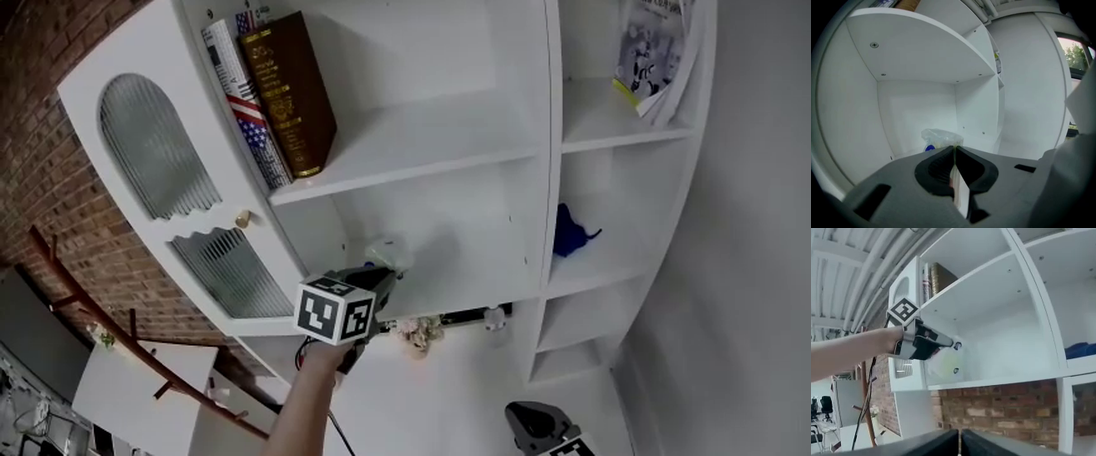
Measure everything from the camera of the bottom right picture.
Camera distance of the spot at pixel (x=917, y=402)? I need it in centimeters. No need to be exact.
67 centimeters, roughly.
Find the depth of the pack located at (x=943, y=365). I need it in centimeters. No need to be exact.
38 centimeters, roughly.
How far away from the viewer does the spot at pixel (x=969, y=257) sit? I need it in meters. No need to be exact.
It's about 0.63 meters away.
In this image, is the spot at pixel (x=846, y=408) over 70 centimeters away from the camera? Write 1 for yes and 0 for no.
1
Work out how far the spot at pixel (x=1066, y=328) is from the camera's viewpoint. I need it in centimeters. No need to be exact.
That's 36 centimeters.
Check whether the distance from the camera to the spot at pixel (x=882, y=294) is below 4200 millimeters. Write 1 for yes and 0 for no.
1
